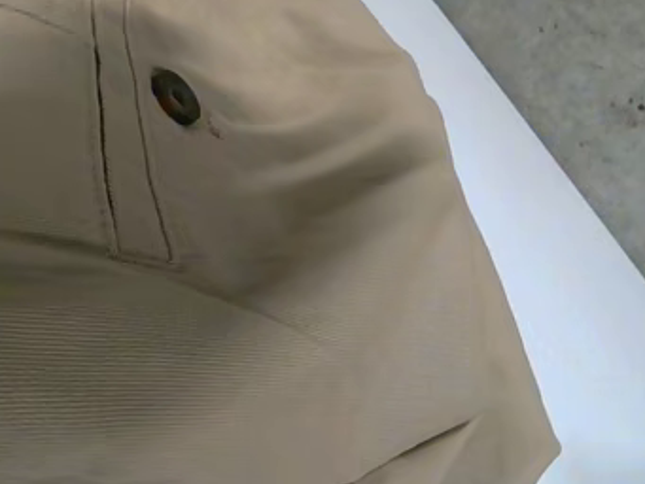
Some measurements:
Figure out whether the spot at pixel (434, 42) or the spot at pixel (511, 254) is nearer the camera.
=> Looking at the spot at pixel (511, 254) and the spot at pixel (434, 42), what sits nearer the lens is the spot at pixel (511, 254).
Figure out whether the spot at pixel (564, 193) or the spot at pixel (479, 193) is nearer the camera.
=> Looking at the spot at pixel (479, 193) and the spot at pixel (564, 193), what sits nearer the lens is the spot at pixel (479, 193).
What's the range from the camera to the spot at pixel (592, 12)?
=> Measured from the camera, the spot at pixel (592, 12) is 25.1in away.
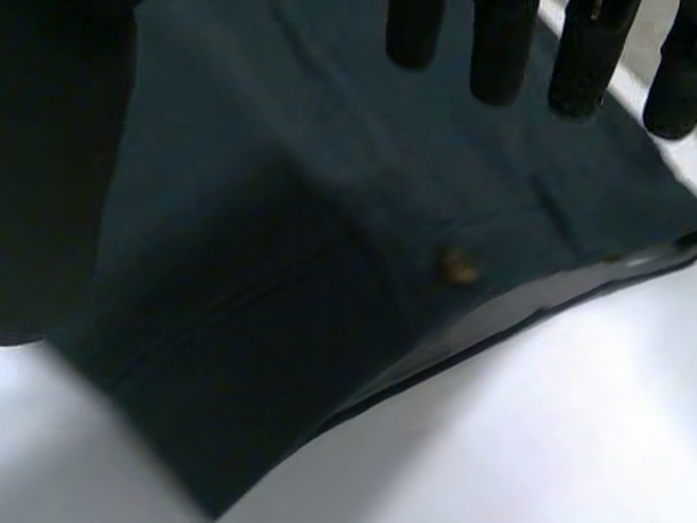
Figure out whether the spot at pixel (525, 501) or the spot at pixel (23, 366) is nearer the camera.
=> Looking at the spot at pixel (23, 366) and the spot at pixel (525, 501), what sits nearer the lens is the spot at pixel (23, 366).
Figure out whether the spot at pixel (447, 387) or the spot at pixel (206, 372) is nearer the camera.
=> Looking at the spot at pixel (206, 372) and the spot at pixel (447, 387), what sits nearer the lens is the spot at pixel (206, 372).
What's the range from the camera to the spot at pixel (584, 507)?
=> Measured from the camera, the spot at pixel (584, 507) is 8.7in away.
